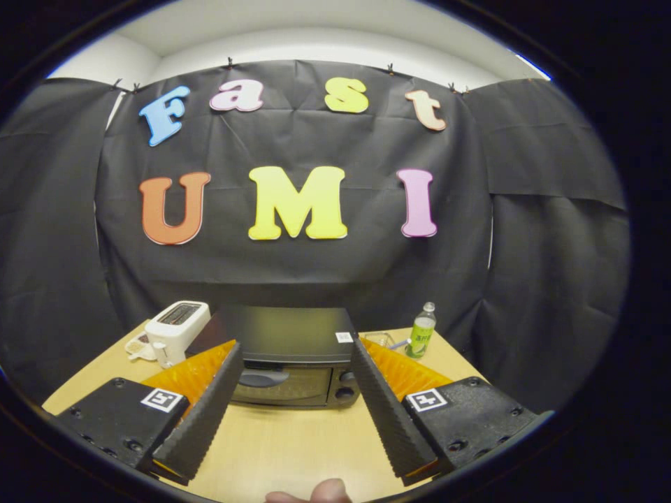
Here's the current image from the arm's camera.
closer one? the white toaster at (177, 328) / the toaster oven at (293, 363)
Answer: the toaster oven
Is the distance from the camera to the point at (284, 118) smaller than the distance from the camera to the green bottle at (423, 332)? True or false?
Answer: false
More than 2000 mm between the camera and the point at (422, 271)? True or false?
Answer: false
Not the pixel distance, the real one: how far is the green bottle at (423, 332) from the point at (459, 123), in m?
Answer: 1.168 m
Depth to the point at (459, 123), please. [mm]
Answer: 860 mm
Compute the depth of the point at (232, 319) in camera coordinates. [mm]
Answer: 417 mm
